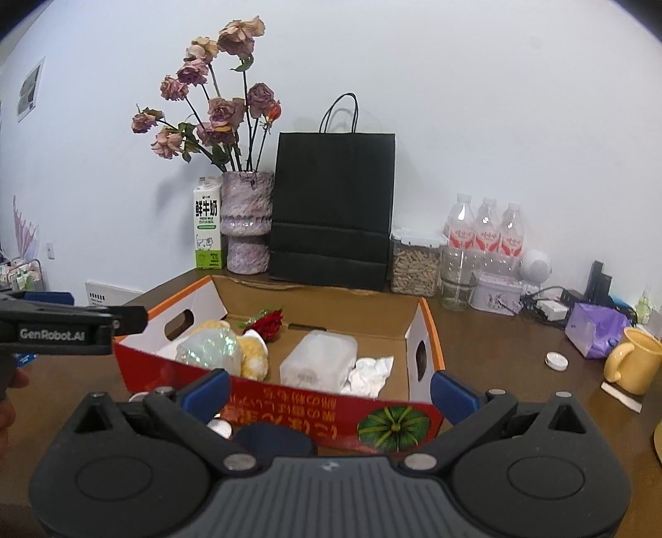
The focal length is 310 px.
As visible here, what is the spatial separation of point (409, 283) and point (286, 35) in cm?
70.1

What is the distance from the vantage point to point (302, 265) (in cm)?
65.4

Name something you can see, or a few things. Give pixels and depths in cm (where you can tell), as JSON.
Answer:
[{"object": "translucent white plastic tub", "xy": [318, 360], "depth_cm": 31.7}, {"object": "yellow ceramic mug", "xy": [633, 360]}, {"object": "white round lid", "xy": [556, 360], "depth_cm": 37.6}, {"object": "red artificial rose", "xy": [269, 323], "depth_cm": 40.5}, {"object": "brown wooden table", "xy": [496, 343], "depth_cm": 44.5}]

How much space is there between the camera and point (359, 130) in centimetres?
63.2

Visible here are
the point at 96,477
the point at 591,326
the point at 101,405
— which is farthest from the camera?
the point at 591,326

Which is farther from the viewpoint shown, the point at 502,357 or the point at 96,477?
the point at 502,357

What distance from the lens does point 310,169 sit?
58.9 cm

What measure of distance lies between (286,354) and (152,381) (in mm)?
181

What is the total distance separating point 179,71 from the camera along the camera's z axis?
405 millimetres

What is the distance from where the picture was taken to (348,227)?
1.989ft

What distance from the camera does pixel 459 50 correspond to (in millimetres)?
496

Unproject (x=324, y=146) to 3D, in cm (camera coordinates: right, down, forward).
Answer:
(-1.5, -30.8, 56.9)

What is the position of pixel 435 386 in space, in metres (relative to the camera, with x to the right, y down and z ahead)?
(0.045, 0.038, 0.126)

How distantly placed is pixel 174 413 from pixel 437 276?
0.60 meters

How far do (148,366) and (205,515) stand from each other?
0.871 ft

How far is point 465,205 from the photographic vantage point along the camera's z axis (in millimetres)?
600

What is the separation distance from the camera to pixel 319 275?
0.65 m

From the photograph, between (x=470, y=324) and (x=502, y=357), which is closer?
(x=502, y=357)
